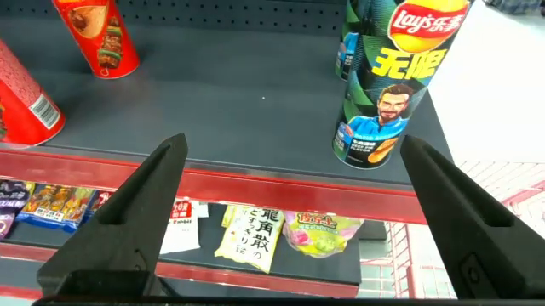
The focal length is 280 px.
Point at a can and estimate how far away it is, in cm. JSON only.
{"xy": [91, 17], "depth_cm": 32.0}
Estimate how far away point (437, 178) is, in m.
0.10
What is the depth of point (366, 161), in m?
0.29
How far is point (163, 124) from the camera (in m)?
0.34
